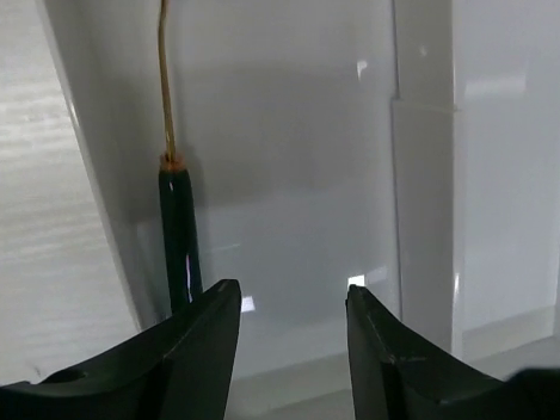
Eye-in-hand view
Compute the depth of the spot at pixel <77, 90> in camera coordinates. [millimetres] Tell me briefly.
It's about 143 millimetres away.
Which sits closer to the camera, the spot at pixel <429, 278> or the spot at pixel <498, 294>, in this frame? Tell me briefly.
That would be the spot at pixel <429, 278>.
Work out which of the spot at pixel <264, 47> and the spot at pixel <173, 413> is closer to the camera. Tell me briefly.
The spot at pixel <173, 413> is the nearer one.
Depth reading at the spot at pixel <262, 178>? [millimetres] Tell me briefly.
176 millimetres.
